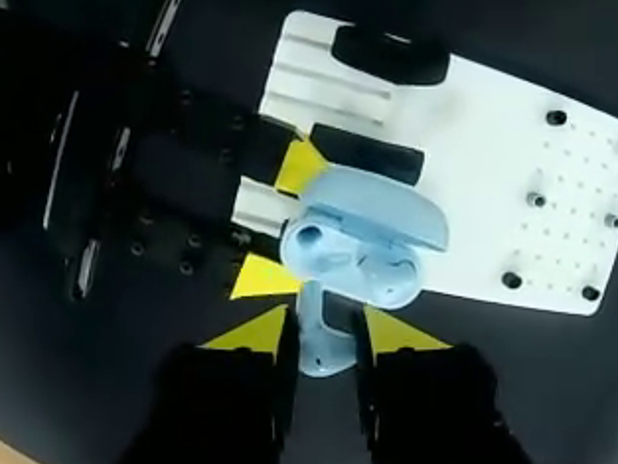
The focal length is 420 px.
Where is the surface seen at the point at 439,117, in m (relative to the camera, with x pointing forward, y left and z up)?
(0.253, -0.084, 0.073)

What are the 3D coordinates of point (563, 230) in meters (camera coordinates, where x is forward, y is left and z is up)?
(0.268, -0.186, -0.005)

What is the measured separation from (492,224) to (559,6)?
175 mm

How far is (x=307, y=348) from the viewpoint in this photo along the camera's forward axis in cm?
10.9

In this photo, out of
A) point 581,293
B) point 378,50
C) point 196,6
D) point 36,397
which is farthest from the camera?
point 36,397

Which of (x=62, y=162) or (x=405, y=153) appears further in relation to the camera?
(x=405, y=153)

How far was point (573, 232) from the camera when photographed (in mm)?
269

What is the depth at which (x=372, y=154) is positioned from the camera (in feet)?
0.777

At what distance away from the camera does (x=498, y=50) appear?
24.8cm

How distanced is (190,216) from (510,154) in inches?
8.44

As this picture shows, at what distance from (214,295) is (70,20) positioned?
0.230 metres

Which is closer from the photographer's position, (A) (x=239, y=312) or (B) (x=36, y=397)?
(A) (x=239, y=312)

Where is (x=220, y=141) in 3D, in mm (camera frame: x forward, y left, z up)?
(137, 30, 30)

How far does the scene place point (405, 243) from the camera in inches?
5.15

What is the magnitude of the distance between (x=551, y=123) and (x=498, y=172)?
2.15 inches

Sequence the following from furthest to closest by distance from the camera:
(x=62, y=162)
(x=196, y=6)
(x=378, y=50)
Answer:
(x=196, y=6)
(x=378, y=50)
(x=62, y=162)

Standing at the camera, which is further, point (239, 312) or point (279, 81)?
point (239, 312)

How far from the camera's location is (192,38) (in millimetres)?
250

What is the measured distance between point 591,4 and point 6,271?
527 millimetres

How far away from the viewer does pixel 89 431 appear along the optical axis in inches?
12.67

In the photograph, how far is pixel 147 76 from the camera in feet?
0.426

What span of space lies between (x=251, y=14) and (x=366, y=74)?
0.086m

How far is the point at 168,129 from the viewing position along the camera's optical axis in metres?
0.140
